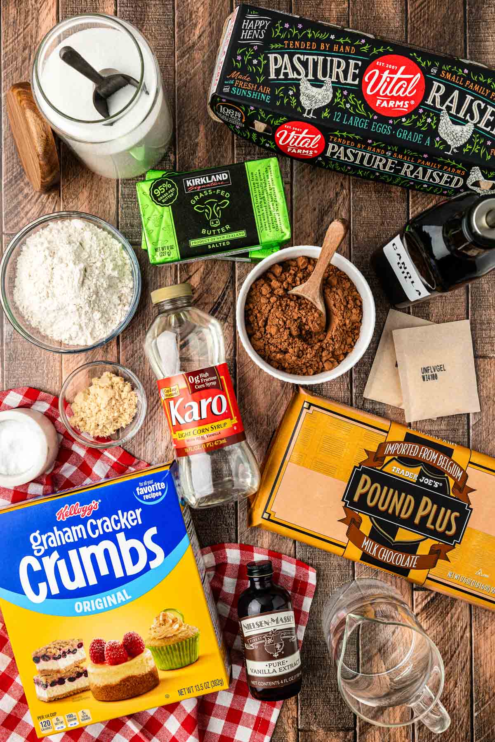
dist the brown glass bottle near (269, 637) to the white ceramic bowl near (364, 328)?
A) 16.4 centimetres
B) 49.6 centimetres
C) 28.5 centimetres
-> C
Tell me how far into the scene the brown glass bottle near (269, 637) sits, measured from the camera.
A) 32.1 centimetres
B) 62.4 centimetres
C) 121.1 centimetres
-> B
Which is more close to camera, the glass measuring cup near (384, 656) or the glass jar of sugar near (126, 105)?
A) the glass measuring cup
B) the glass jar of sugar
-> B
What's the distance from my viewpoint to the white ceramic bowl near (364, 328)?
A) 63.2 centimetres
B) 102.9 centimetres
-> A
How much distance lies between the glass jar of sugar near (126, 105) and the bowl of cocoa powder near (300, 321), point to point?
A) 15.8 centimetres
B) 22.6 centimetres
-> B
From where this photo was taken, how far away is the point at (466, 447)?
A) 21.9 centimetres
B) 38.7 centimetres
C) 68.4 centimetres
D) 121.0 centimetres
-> C
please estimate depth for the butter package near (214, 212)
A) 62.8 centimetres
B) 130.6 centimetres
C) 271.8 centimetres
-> A
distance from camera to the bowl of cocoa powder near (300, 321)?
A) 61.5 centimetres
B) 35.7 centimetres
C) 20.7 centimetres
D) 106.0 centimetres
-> A
